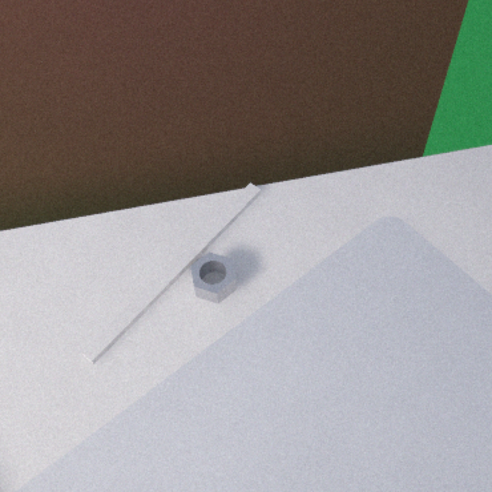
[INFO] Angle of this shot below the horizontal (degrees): 57
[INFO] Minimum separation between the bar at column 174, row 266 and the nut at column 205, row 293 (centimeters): 0.6
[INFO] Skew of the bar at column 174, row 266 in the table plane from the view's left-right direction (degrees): 51
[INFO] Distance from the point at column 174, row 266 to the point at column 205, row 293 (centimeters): 3.0
